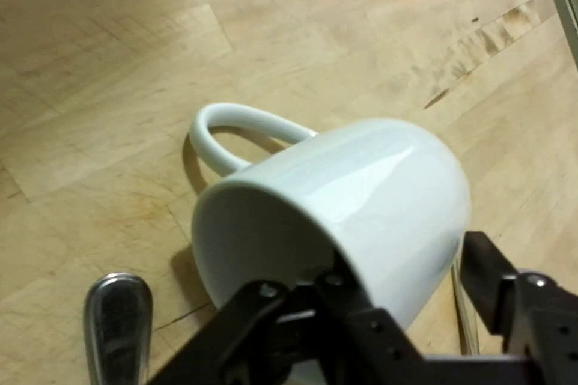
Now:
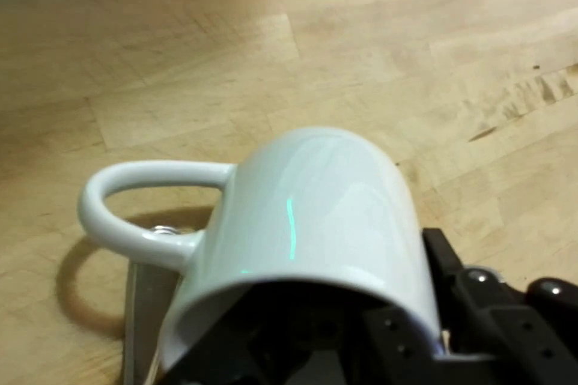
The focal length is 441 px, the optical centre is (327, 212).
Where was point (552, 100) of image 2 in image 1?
[495, 51]
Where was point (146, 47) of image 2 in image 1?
[50, 69]
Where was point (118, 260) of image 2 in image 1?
[69, 325]
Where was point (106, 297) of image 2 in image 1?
[66, 369]
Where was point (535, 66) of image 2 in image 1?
[474, 19]
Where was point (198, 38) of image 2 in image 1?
[111, 48]
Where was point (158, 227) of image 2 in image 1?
[110, 276]
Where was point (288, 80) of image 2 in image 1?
[224, 78]
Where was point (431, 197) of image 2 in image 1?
hidden
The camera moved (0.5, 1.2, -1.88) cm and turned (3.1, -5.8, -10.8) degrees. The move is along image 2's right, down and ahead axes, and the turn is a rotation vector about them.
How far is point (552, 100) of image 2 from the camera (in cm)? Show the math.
Same point in image 1: (495, 51)
Lens distortion: small
Corrected for the turn = (495, 51) rotated by (-3.1, 5.8, 10.8) degrees = (571, 110)
Shift in x = 571 - 552 = 19 px
Pixels from centre = 571 - 327 = 244 px
Depth = (focal length * move right - pixels from centre * move ahead) / shift = (441 * 0.5 - 244 * (-1.88)) / 19 = (220.5 - (-458.72)) / 19 = 679.22 / 19 = 35.7 cm
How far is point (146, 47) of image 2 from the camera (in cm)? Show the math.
Same point in image 1: (50, 69)
Lens distortion: small
Corrected for the turn = (50, 69) rotated by (-3.1, 5.8, 10.8) degrees = (139, 60)
Shift in y = 60 - 47 = 13 px
Pixels from centre = 60 - 212 = -152 px
Depth = (focal length * move down - pixels from centre * move ahead) / shift = (441 * 1.2 - (-152) * (-1.88)) / 13 = (529.2 - 285.76) / 13 = 243.44 / 13 = 18.7 cm
